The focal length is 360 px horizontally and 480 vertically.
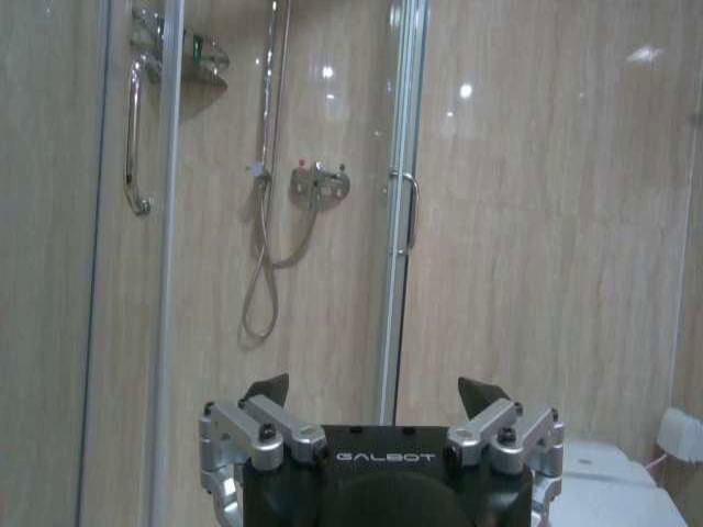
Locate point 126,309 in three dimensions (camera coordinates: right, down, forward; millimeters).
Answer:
(-744, 101, 1116)

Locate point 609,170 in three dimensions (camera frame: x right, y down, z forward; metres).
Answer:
(0.929, -0.270, 1.327)

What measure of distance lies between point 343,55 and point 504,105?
24.03 inches

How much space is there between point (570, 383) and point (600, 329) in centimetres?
19.0

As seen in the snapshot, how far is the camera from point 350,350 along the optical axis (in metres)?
1.28

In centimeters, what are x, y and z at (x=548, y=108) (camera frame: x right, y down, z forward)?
(69.6, -44.1, 131.4)

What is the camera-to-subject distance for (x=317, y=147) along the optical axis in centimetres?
129.0

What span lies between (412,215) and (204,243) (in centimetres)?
78.2

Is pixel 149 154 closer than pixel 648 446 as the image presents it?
Yes

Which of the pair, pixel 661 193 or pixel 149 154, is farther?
pixel 661 193

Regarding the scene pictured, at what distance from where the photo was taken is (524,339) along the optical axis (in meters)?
1.32

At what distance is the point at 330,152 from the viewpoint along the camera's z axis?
1.29 metres

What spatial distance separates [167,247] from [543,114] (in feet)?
4.29

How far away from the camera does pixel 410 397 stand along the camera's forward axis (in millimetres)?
1292

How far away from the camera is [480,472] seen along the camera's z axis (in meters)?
0.13

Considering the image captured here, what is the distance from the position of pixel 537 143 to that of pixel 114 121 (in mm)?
1374

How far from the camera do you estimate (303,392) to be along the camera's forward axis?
1.27 metres

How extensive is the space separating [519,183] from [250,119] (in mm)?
999

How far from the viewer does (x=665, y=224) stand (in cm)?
134.1

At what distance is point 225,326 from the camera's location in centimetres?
126.1
